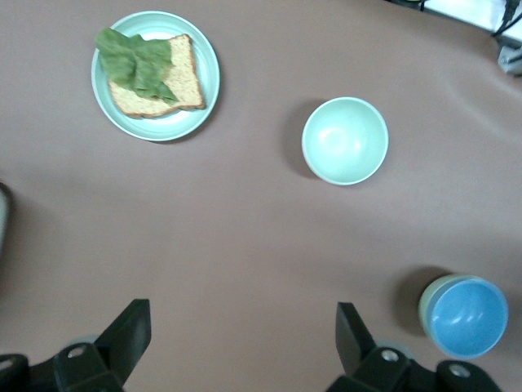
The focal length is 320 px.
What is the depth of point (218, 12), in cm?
51.5
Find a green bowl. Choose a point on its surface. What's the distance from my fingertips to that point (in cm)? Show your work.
Where the fingertips would meet: at (243, 319), depth ≈ 16.4 cm
Green bowl: at (345, 134), depth ≈ 53.8 cm
Forward = object depth - fingertip depth = 53.8 - 16.4 = 37.4 cm
Right of the fingertips ≈ 15.0 cm
Down from the fingertips ≈ -17.3 cm
Straight-line distance = √(forward² + right² + down²) = √(37.4² + 15.0² + (-17.3)²) = 43.9 cm
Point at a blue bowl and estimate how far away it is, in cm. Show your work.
Location: (466, 310)
Edges: (435, 342), (499, 290)
Size in pixels = √((499 - 435)² + (342 - 290)²) = 82 px
Real size ≈ 13.5 cm
Depth = focal length × real size / size in pixels = 320 × 13.5 / 82 = 52.7 cm
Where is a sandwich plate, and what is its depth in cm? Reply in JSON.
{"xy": [158, 24], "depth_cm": 50.3}
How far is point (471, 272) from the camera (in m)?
0.579
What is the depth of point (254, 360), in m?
0.579
